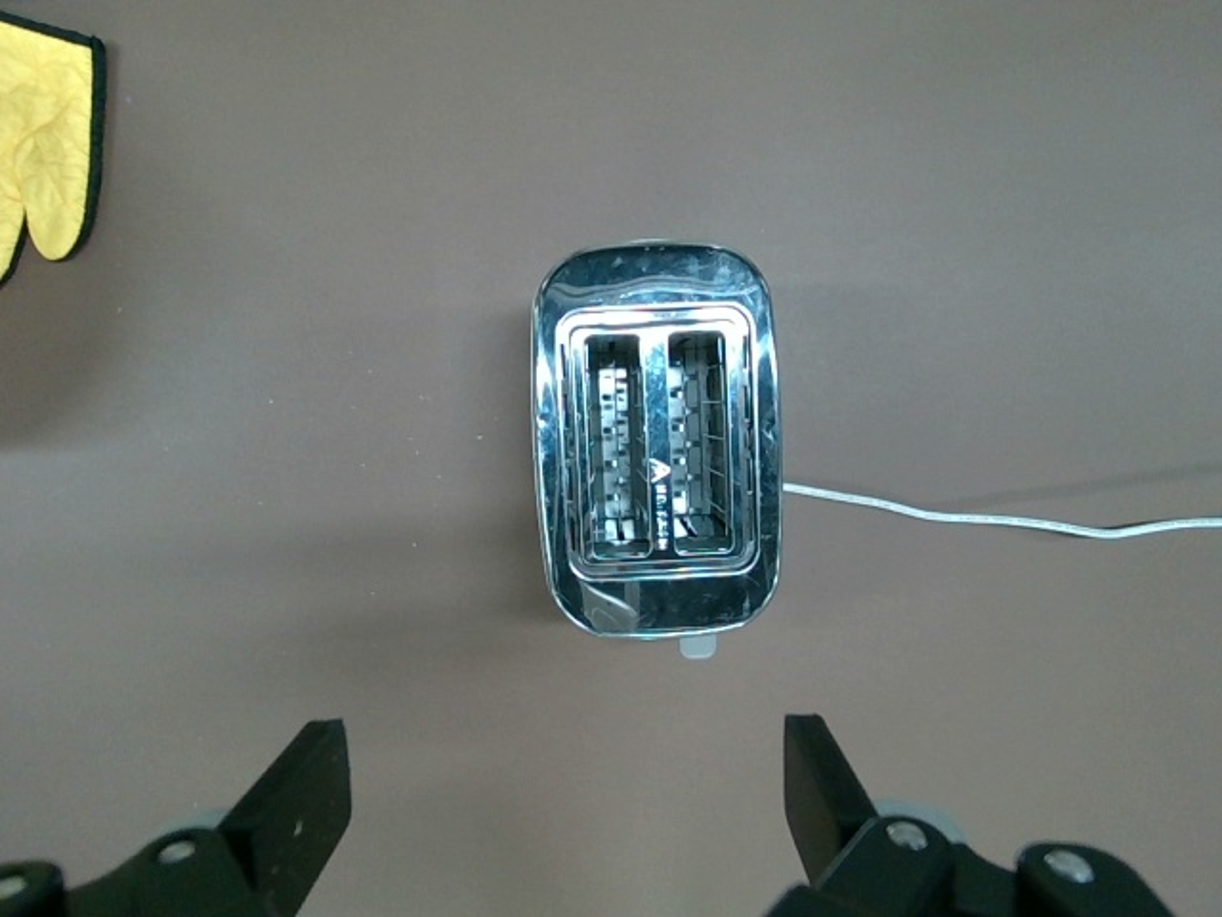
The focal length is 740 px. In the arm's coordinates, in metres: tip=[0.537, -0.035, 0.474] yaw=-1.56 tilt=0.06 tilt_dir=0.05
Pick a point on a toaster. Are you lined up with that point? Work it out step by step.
Toaster: at (659, 459)
Going straight down, the gripper lands at: (595, 528)
Offset right in the picture ≈ 0.040 m
Offset up in the picture ≈ 0.044 m
Picture right, in the arm's axes = (cos(yaw), sin(yaw)) = (cos(-1.56), sin(-1.56)) = (0.011, -1.000)
Picture up, in the arm's axes = (-sin(yaw), cos(yaw)) = (1.000, 0.011)
Move = offset right · picture right + offset up · picture up = 0.040 · (0.011, -1.000) + 0.044 · (1.000, 0.011) = (0.044, -0.040) m
Target = tip + move = (0.537, -0.035) + (0.044, -0.040) = (0.581, -0.075) m
Length of the move = √(0.044² + (-0.040)²) = 0.059 m
Lined up (within 0.02 m)? 0.059 ≥ 0.02, so no
